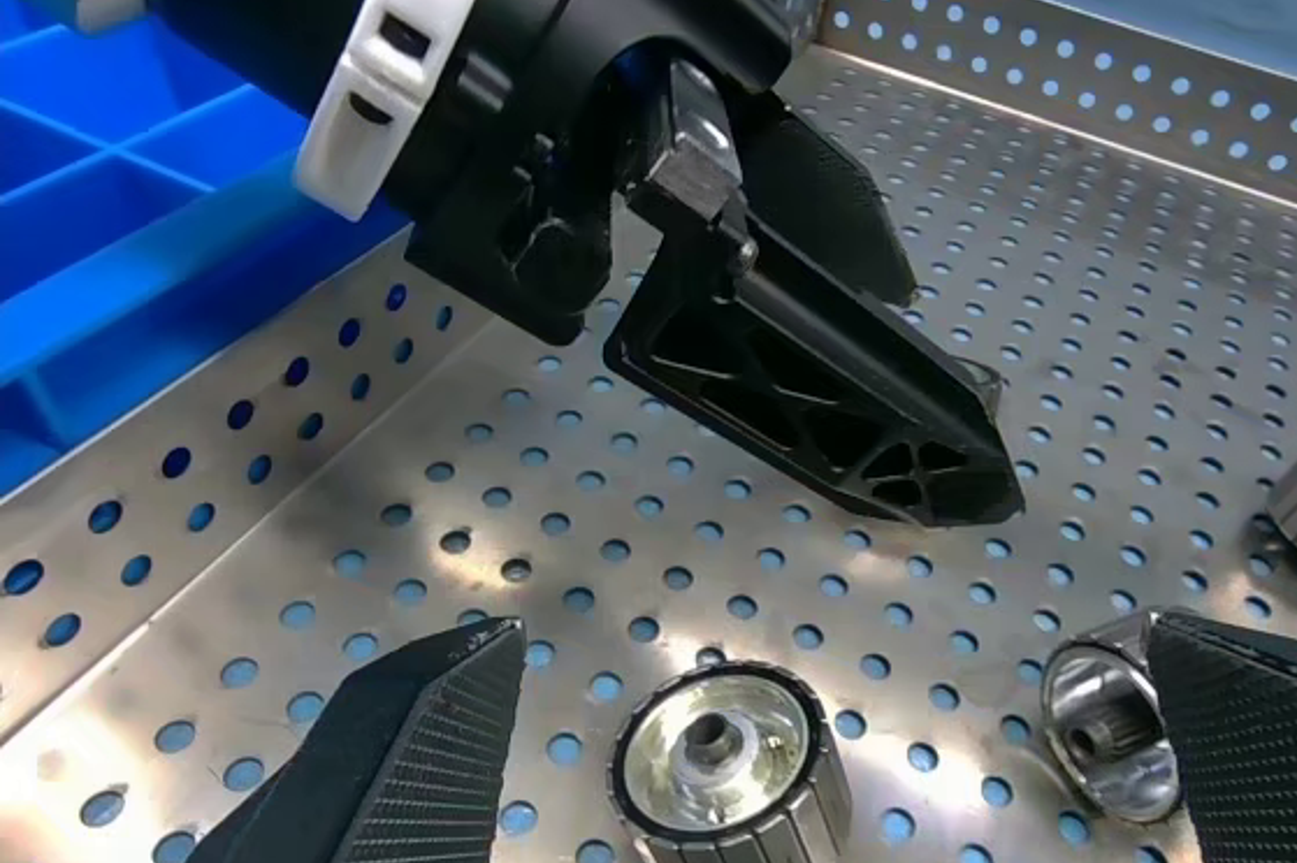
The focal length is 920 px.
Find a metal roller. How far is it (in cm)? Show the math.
Pixel: (729, 789)
Edges: (635, 841), (831, 739)
Apparent span = sqrt((831 - 635)^2 + (841 - 739)^2) = 221 px
True span: about 3.5 cm
Distance from the camera = focal length * true span / apparent span = 920 * 3.5 / 221 = 14.6 cm
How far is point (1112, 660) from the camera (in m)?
0.170
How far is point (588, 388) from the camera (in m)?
0.248
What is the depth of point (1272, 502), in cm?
24.5
